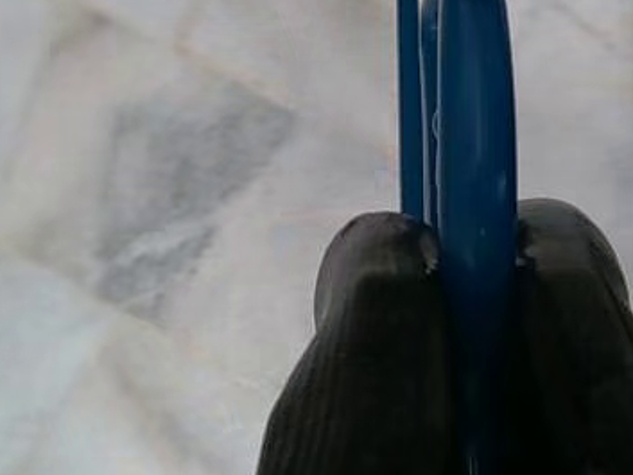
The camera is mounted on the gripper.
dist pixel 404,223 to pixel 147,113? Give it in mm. About 636 mm.
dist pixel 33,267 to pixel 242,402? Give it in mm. About 238 mm.
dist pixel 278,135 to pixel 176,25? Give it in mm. About 137 mm.
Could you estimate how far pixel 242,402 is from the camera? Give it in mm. About 693 mm.
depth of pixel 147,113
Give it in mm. About 687 mm.
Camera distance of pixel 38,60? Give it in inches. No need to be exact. About 28 in.
